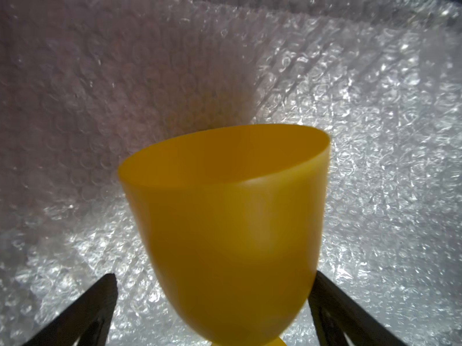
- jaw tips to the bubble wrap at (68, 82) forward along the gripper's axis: 5.1 centimetres
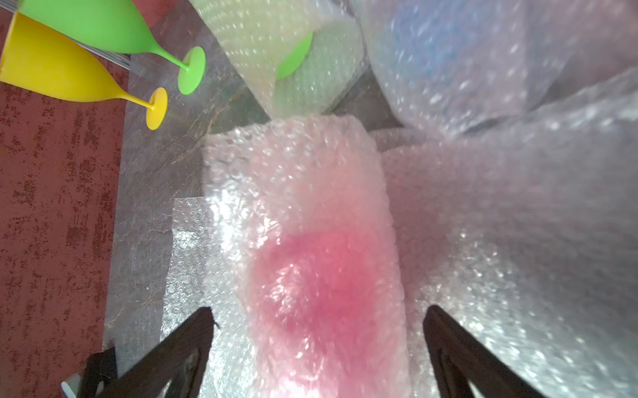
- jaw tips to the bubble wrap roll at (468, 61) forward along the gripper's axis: 4.4 centimetres
